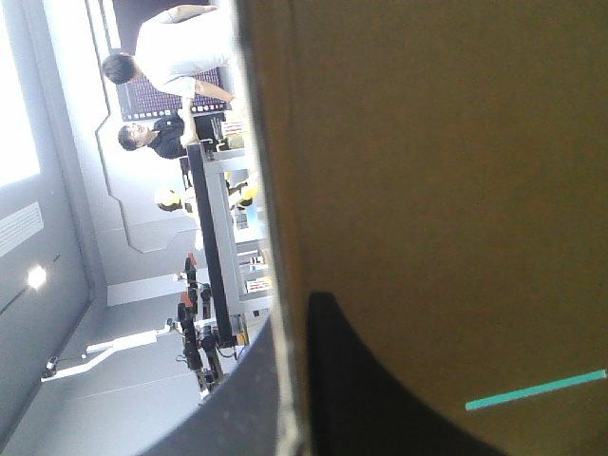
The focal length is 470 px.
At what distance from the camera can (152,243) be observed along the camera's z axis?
4.72 meters

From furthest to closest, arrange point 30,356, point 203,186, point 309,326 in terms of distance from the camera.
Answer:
point 30,356 > point 203,186 > point 309,326

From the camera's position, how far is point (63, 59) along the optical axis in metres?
4.21

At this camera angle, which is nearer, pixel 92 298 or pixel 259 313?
pixel 259 313

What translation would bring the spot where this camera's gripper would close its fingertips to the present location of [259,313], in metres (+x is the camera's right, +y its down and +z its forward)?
(-0.172, 0.430, 1.859)

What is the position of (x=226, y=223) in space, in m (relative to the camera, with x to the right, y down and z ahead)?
(-0.285, 0.074, 1.813)

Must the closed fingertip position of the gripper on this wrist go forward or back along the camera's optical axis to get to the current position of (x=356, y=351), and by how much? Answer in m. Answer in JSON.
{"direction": "back", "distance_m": 0.033}

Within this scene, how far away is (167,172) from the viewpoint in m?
4.58

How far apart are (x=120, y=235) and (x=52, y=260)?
69.5 cm

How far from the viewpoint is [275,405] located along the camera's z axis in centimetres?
7.1

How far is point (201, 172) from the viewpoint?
66.92 inches

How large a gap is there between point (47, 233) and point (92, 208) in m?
0.57

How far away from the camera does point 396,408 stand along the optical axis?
0.07m

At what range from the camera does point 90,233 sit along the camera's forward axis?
4587mm

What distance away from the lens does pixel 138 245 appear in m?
4.71

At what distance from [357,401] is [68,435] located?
3.77 m

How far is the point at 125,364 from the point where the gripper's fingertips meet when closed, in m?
4.04

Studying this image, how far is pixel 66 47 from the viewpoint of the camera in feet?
13.76

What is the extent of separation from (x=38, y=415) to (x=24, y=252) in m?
1.22

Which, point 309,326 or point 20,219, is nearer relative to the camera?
point 309,326

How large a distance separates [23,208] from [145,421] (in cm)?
193.2

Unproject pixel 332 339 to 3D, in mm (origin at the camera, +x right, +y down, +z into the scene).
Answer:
(6, 26, 91)

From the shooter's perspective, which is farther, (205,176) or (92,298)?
(92,298)

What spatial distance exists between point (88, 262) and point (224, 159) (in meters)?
3.38

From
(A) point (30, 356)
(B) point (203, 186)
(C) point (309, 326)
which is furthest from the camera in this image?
(A) point (30, 356)

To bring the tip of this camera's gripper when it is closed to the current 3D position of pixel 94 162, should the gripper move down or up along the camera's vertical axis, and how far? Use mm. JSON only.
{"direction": "up", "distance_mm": 425}

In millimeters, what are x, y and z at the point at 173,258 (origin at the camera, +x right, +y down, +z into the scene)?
(-1293, 554, 4798)
